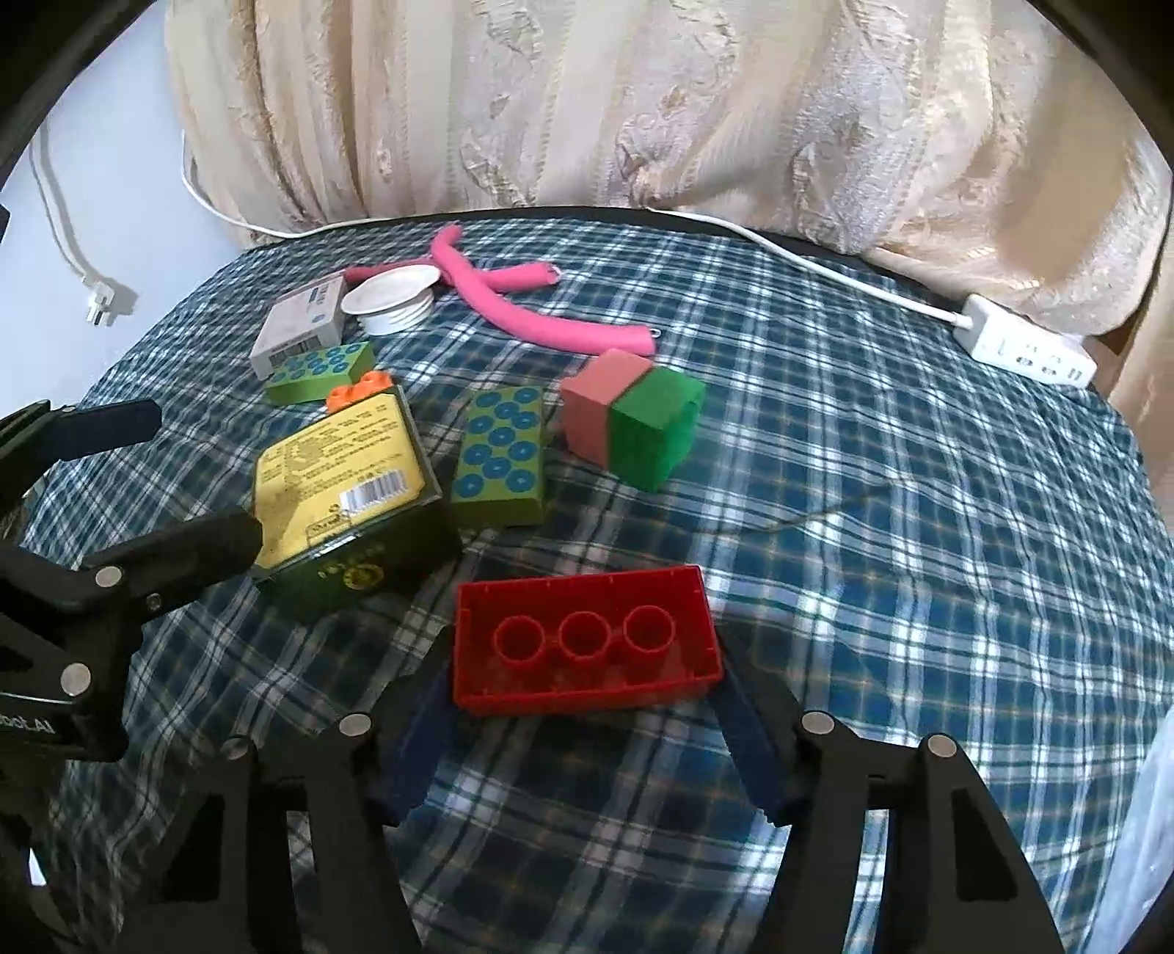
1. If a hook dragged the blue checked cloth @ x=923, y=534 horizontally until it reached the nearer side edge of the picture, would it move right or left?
right
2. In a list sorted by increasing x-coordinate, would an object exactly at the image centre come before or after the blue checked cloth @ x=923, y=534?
before
